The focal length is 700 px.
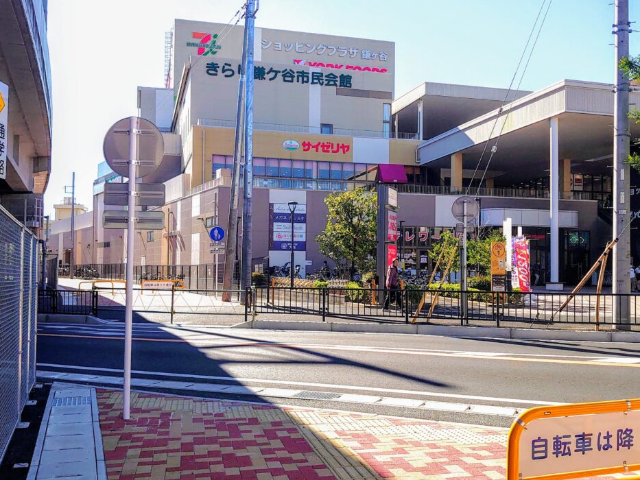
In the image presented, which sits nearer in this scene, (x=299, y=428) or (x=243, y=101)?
(x=299, y=428)

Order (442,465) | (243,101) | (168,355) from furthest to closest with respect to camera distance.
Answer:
(243,101), (168,355), (442,465)

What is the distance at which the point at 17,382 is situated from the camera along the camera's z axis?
314 inches

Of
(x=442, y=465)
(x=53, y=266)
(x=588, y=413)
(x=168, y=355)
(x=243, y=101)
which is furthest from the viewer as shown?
(x=53, y=266)

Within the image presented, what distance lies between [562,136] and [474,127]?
5922 mm

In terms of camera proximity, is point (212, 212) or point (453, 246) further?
point (212, 212)

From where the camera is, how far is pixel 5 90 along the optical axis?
12887 mm

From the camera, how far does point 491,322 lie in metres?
20.3

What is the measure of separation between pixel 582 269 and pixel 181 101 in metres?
39.5

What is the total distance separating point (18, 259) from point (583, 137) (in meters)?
42.8

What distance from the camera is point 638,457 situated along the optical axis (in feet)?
16.0

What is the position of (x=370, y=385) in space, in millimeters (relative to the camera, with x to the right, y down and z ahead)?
(784, 2272, 10904)

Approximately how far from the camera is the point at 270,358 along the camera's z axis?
13.7 m

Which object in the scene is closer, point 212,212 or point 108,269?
point 212,212

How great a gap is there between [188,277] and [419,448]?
133 ft

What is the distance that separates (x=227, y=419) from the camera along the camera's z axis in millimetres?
8265

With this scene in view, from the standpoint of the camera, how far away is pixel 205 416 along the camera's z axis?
839 centimetres

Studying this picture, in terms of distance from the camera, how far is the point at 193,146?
5345 centimetres

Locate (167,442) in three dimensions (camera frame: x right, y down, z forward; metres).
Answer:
(-1.55, 2.07, 7.12)

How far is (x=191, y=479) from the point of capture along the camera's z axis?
234 inches

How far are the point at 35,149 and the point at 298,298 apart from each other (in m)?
11.8

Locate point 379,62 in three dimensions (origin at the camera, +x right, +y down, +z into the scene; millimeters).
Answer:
(5841, -17343, 68572)

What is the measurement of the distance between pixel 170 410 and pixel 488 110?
55.2 m
